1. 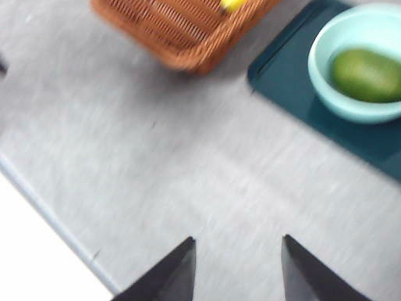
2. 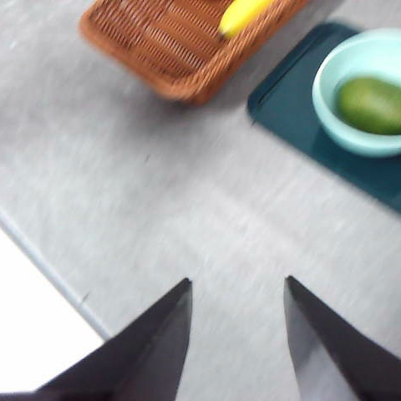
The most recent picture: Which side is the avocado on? right
